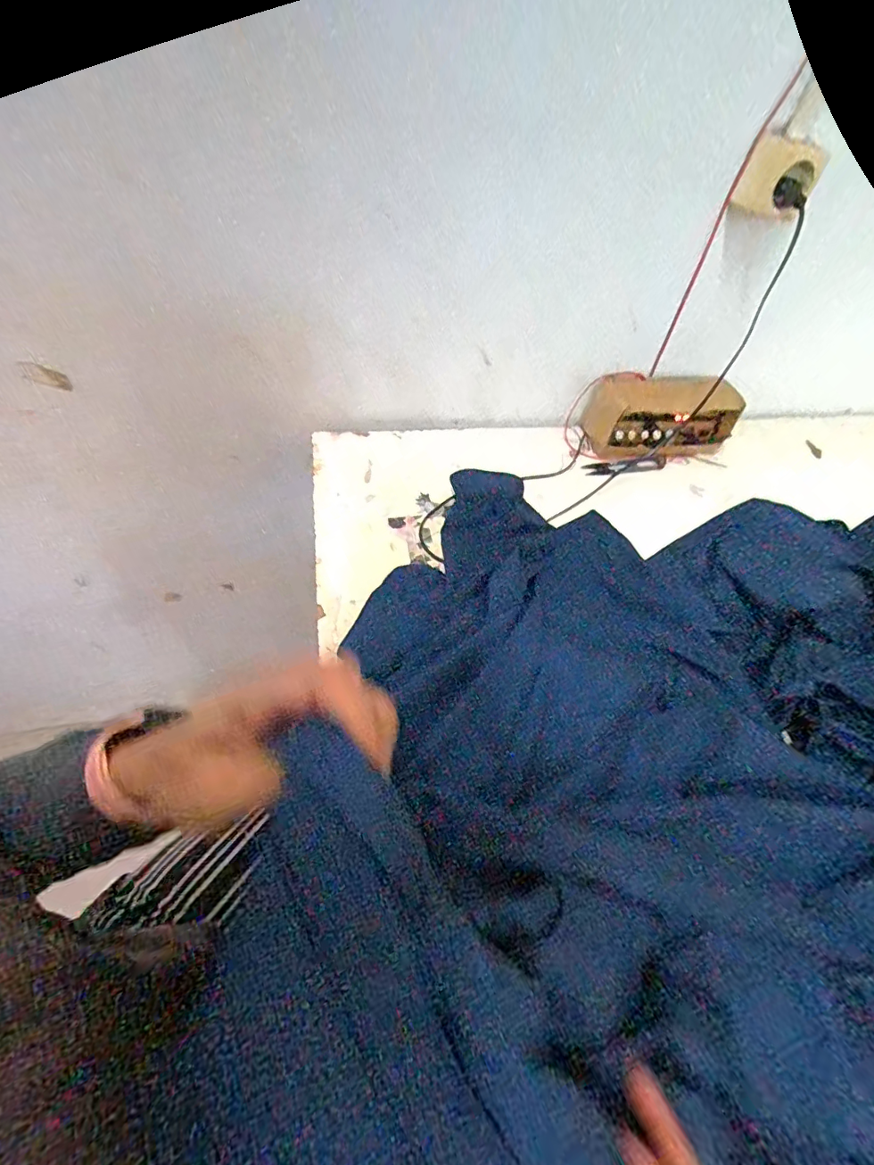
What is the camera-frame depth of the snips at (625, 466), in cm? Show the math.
Edge pixels: (585, 471), (667, 461)
Actual size across the view: about 10.9 cm
Size in the image = sqrt((667 - 585)^2 + (471 - 461)^2) = 83 px
Focal length: about 500 px
Depth = focal length * actual size / size in the image = 500 * 10.9 / 83 = 65.7 cm
